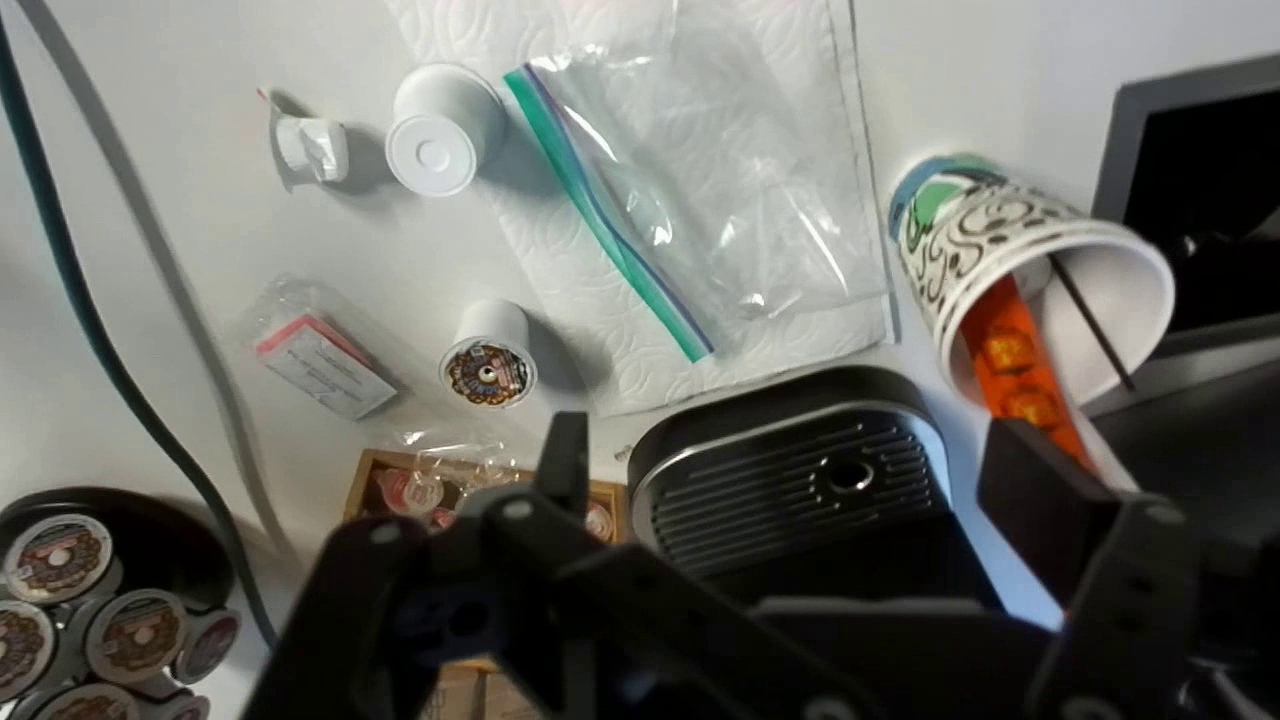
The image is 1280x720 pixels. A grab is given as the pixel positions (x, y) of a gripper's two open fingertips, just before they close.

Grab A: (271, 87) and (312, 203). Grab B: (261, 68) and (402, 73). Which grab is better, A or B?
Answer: A

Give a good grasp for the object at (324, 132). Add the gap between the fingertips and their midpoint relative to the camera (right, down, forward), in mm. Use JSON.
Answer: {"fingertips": [[262, 148], [363, 145]], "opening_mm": 48, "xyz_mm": [-158, -103, 349]}

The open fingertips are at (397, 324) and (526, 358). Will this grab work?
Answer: No

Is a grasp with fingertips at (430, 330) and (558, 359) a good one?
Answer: Yes

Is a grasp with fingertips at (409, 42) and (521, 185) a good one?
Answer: Yes

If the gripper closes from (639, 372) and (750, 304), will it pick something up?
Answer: No

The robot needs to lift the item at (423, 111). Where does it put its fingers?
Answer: [[491, 230], [634, 141]]

